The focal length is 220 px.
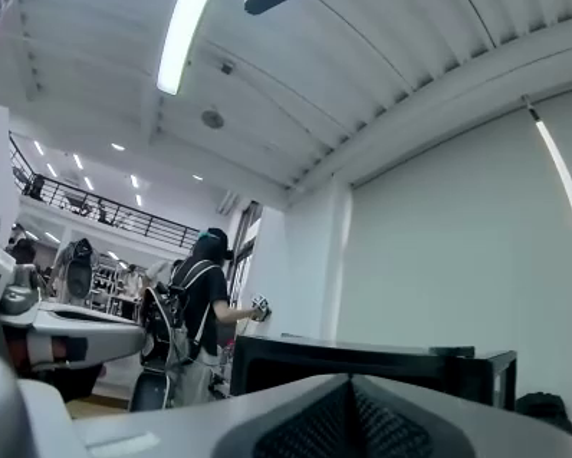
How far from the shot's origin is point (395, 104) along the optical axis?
5.317 feet

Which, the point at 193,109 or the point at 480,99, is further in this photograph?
the point at 193,109

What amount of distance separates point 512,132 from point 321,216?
5.885ft

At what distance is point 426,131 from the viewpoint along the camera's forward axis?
1.461 metres

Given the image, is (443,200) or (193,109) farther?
(193,109)

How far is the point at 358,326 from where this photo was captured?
4.807 feet

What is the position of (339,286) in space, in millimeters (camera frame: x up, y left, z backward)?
(-501, -460, -1813)

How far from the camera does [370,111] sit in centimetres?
176.8

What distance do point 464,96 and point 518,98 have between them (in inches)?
15.39

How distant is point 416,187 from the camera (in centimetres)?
148.1

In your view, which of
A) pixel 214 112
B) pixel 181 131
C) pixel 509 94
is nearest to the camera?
pixel 509 94

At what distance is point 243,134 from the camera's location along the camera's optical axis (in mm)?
2344

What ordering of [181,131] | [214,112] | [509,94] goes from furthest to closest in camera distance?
[181,131]
[214,112]
[509,94]

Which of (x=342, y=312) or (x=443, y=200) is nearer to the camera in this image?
(x=443, y=200)

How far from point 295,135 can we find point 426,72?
1.336 m

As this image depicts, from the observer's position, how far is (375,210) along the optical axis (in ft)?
5.916

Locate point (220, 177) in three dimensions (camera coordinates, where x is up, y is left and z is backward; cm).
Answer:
(63.1, 80.1, -274.1)

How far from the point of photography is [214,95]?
197.2cm

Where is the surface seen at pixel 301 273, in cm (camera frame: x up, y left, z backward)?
(-44.6, -14.2, -217.4)

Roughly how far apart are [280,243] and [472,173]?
2.296 meters

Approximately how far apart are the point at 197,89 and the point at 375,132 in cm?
166.2

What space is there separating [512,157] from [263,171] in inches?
101.28

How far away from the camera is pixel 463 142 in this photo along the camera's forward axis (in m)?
1.223
